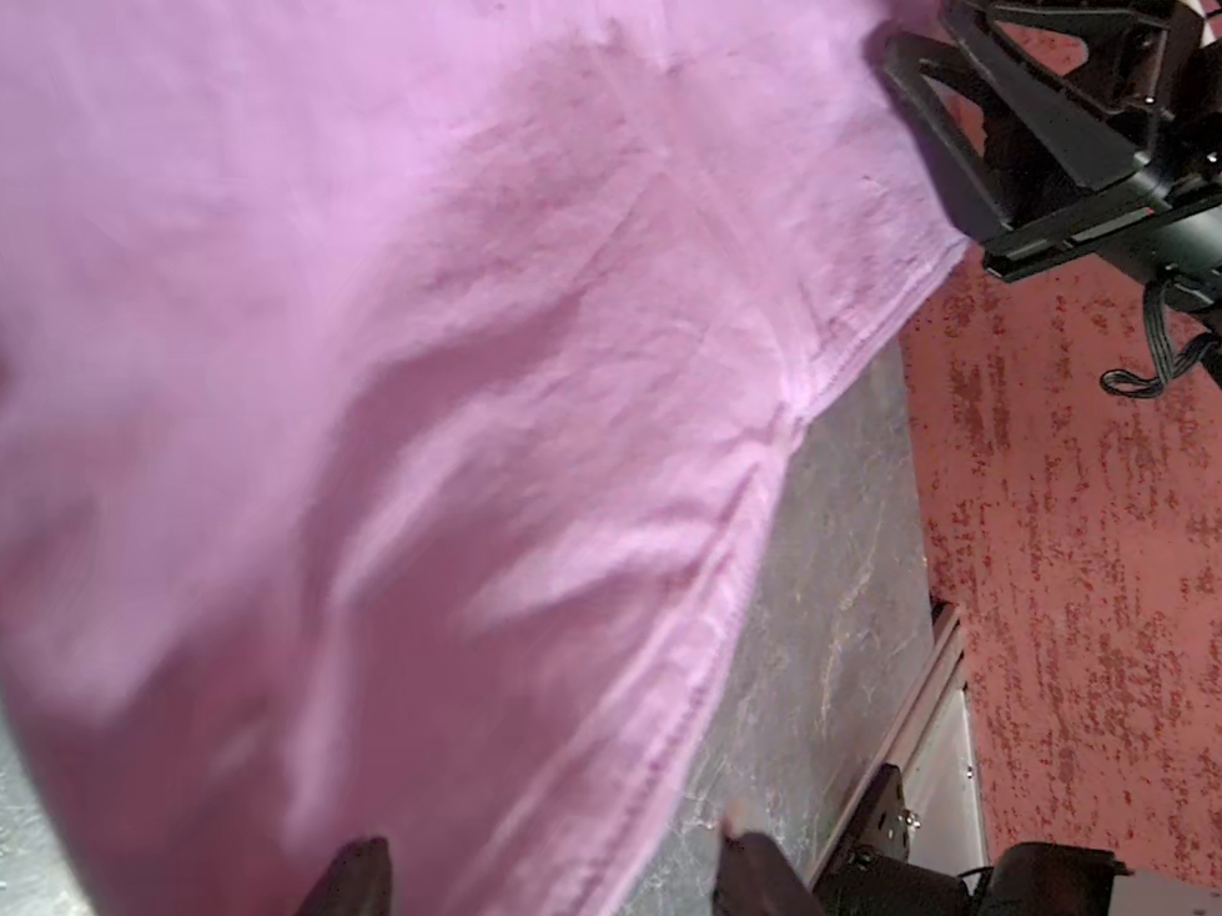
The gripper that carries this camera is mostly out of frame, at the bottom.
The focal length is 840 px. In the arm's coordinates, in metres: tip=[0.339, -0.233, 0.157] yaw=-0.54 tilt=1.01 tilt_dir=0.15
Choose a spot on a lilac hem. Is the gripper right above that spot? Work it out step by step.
Lilac hem: at (637, 799)
Going straight down, the gripper lands at: (531, 865)
Error right in the image ≈ 0.018 m
Error up in the image ≈ 0.004 m
Image right, in the arm's axes = (cos(yaw), sin(yaw)) = (cos(-0.54), sin(-0.54)) = (0.858, -0.514)
Image up, in the arm's axes = (-sin(yaw), cos(yaw)) = (0.514, 0.858)
Move = error right × image right + error up × image up = 0.018 × (0.858, -0.514) + 0.004 × (0.514, 0.858) = (0.017, -0.006) m
Goal = tip + move = (0.339, -0.233) + (0.017, -0.006) = (0.356, -0.239) m
Distance to move = √(0.017² + (-0.006)²) = 0.018 m
Lined up (within 0.02 m)? 0.018 < 0.02, so yes
